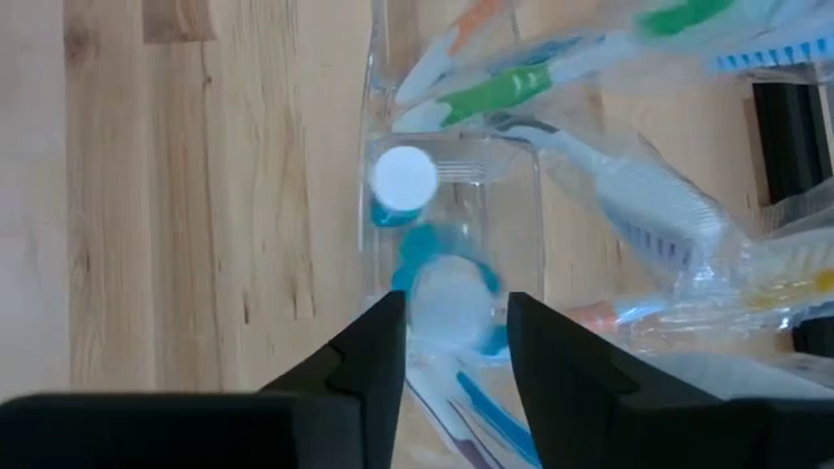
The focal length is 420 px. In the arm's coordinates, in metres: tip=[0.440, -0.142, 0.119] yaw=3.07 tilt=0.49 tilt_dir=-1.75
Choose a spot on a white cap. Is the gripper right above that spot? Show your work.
White cap: pixel (404, 177)
Where the gripper would land: (423, 297)
Error right in the image ≈ -0.014 m
Error up in the image ≈ 0.042 m
Image right, in the arm's axes = (cos(yaw), sin(yaw)) = (cos(3.07), sin(3.07)) = (-0.997, 0.072)
Image up, in the arm's axes = (-sin(yaw), cos(yaw)) = (-0.072, -0.997)
Move = error right × image right + error up × image up = -0.014 × (-0.997, 0.072) + 0.042 × (-0.072, -0.997) = (0.011, -0.043) m
Goal = tip + move = (0.440, -0.142) + (0.011, -0.043) = (0.451, -0.185) m
Distance to move = √(0.011² + (-0.043)²) = 0.044 m
Lined up (within 0.02 m)? 0.044 ≥ 0.02, so no
